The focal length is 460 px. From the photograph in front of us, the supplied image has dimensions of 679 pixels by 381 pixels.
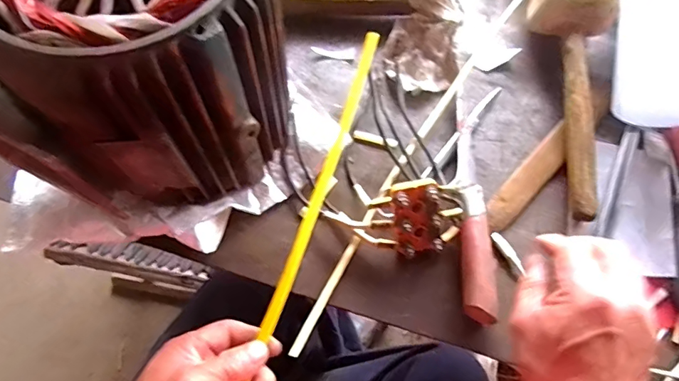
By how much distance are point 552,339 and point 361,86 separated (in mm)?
248

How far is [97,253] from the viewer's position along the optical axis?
2.522 ft

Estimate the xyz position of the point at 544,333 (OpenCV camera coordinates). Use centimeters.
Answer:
(13.2, 9.3, 30.0)

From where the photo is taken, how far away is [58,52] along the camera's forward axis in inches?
9.23

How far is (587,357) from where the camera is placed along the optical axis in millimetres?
287

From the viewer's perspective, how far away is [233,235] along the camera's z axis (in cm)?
41.5

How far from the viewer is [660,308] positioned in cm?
41.3

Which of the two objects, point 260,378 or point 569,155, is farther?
point 569,155

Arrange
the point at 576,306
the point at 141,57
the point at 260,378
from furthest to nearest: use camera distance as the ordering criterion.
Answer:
the point at 260,378
the point at 576,306
the point at 141,57

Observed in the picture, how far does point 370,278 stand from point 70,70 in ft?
0.931

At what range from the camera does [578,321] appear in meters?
0.290

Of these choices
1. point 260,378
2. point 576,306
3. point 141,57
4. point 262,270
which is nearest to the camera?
point 141,57

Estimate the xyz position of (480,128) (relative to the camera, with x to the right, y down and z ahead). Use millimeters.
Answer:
(143, -63, 469)

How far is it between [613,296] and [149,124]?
30.7 cm

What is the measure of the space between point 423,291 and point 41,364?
0.925m

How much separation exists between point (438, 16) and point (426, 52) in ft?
0.122

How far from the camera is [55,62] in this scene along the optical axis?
0.784ft

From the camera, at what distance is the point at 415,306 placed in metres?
0.413

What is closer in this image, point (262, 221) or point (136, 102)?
point (136, 102)

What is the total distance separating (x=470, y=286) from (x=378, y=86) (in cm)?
21.3

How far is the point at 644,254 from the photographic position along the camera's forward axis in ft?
1.382

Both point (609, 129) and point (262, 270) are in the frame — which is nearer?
point (262, 270)

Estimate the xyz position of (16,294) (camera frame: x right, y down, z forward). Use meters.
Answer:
(-0.708, 0.229, 1.018)
